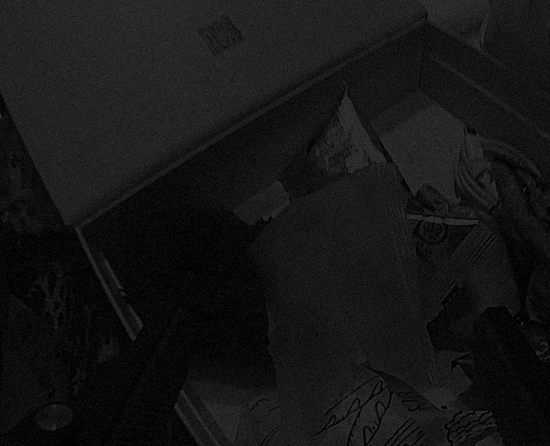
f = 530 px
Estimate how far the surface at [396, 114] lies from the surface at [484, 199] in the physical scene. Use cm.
8.7
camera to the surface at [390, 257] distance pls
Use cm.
17.3
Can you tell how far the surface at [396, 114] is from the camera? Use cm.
30.7
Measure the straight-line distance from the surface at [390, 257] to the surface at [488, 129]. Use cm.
14.9
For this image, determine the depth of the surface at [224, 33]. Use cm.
25.2
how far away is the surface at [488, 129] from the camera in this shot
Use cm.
27.9
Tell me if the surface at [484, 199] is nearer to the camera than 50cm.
Yes.
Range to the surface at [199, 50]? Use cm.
24.9
